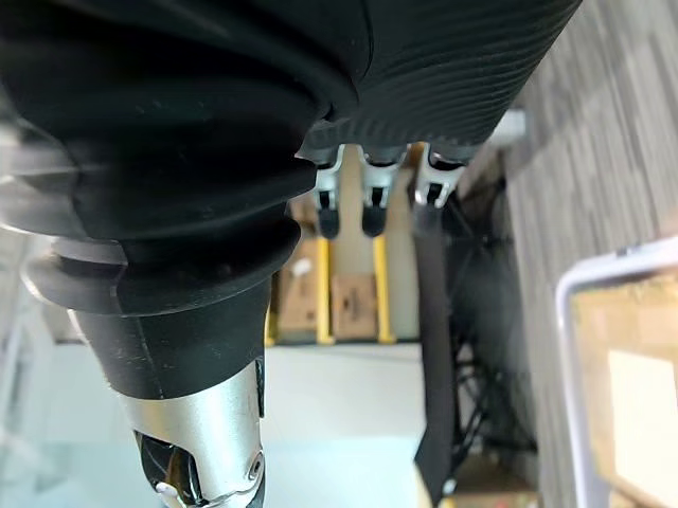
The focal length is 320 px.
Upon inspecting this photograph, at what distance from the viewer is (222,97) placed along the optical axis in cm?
4.4

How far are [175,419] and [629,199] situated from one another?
43.46 inches

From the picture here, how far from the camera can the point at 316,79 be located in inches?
2.11

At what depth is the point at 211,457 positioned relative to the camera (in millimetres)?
85

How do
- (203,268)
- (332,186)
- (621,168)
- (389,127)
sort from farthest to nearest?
(621,168) > (332,186) > (389,127) > (203,268)

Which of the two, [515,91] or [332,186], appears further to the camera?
[332,186]

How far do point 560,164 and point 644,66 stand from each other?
0.331m

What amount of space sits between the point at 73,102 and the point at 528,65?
84 mm

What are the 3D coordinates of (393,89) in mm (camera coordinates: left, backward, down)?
(-14, -71, -40)

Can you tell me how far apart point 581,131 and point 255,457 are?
123.8 centimetres

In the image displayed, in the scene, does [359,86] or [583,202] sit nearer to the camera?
[359,86]

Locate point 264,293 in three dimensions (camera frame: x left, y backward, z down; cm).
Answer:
(1.6, -7.8, 0.6)

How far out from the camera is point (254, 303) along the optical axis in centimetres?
7.5

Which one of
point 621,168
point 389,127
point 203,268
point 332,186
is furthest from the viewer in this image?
point 621,168

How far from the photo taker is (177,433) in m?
0.078

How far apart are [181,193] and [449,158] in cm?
9.8

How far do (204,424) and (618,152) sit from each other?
114.3 cm

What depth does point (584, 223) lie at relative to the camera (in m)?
0.957

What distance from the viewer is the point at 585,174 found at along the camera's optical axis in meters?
0.947

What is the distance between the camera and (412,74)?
6.6 cm

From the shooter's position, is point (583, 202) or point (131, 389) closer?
point (131, 389)

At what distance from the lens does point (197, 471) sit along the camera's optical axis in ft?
0.278

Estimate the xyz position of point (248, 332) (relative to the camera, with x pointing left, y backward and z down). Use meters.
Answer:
(0.020, -0.077, 0.016)
